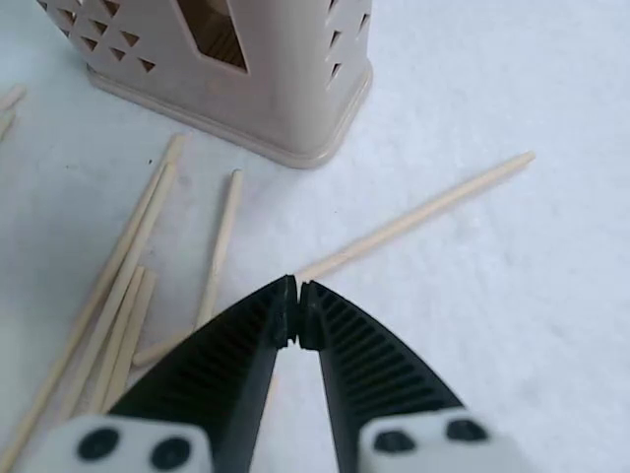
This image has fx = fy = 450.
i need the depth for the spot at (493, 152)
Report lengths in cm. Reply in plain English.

The depth is 21.1 centimeters.

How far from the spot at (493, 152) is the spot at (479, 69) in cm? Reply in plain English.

Somewhere around 4.8 centimeters.

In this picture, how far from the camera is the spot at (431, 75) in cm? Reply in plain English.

Approximately 22.8 centimeters.

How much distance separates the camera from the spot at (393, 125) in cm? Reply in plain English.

I'd estimate 21.9 centimeters.

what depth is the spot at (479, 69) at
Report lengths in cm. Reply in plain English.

Roughly 22.7 centimeters from the viewpoint.

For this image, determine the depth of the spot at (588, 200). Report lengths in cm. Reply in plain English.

19.9 centimeters.

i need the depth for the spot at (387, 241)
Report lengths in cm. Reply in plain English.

Its depth is about 19.9 centimeters.

